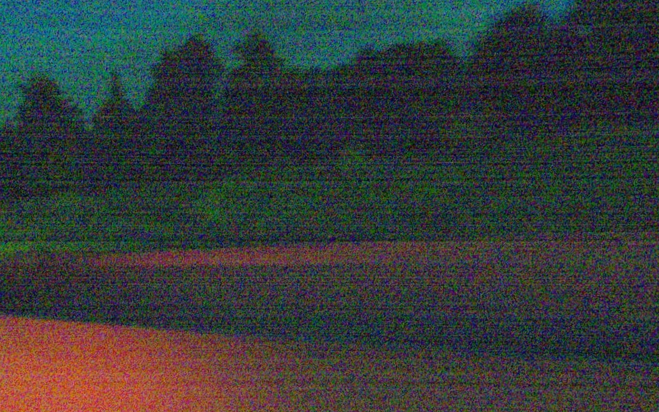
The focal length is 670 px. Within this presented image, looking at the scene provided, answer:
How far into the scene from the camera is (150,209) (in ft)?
153

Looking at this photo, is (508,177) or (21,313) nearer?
(21,313)

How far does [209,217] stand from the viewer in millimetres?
39189

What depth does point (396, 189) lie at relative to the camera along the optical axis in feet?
112

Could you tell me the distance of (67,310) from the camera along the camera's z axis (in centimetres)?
599

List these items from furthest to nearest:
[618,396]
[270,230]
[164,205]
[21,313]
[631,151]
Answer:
[164,205] → [270,230] → [631,151] → [21,313] → [618,396]

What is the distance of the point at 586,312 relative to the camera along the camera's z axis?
3.43 m

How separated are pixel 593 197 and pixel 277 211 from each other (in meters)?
16.9

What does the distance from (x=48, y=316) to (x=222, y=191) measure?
3882cm

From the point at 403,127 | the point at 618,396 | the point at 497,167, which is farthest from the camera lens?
the point at 403,127

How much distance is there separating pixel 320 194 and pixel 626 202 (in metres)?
16.4

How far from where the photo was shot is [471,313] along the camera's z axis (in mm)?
3254

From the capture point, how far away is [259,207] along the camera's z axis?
3906 centimetres

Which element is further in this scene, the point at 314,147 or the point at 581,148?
the point at 314,147

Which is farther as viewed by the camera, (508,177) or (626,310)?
(508,177)

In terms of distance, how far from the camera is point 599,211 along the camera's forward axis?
25544 mm

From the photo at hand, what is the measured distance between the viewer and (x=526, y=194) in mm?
28805

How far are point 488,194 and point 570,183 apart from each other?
340 cm

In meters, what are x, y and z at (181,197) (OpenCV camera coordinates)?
(-10.39, -0.56, 46.31)

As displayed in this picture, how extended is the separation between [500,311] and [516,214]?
2482 centimetres

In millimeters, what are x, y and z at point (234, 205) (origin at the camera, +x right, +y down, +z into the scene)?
(-5877, -22, 40957)

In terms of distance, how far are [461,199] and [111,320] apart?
85.6 ft

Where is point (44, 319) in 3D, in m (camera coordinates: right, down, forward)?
(-2.68, 1.03, 6.05)
